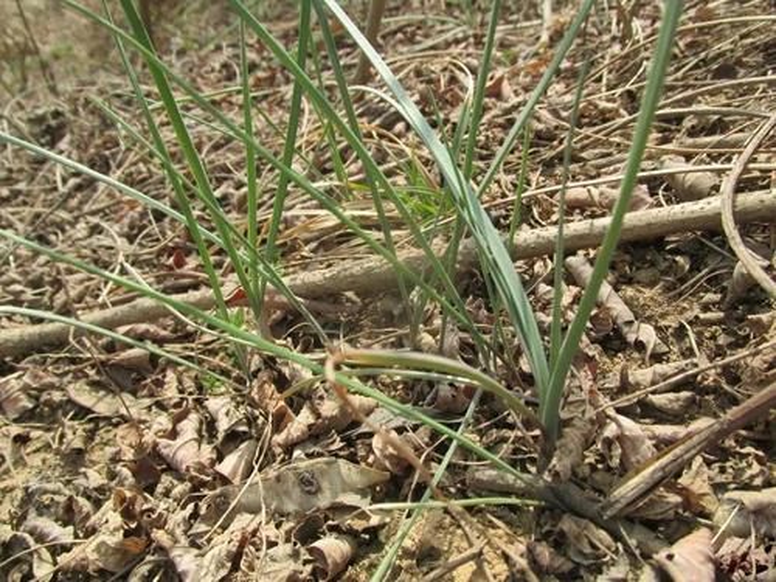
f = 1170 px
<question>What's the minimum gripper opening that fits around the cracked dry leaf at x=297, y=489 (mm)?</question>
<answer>15 millimeters</answer>
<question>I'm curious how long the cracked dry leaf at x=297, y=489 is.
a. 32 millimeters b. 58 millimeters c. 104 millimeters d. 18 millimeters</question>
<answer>b. 58 millimeters</answer>
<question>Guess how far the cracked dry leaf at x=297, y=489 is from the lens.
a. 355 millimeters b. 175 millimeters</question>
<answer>a. 355 millimeters</answer>
